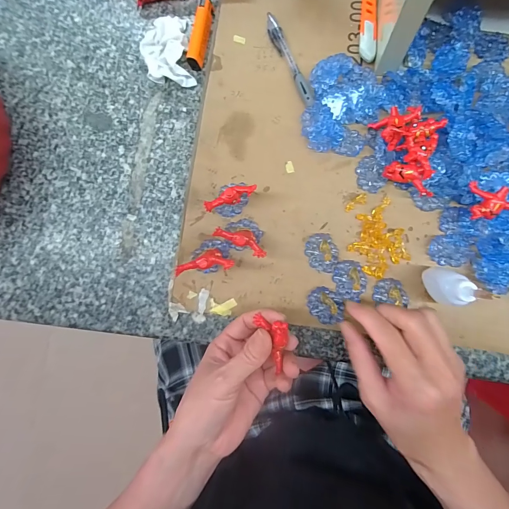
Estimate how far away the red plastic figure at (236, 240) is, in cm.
29.6
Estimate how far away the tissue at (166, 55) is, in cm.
35.8
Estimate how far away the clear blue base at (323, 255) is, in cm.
31.1
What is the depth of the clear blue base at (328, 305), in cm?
30.3
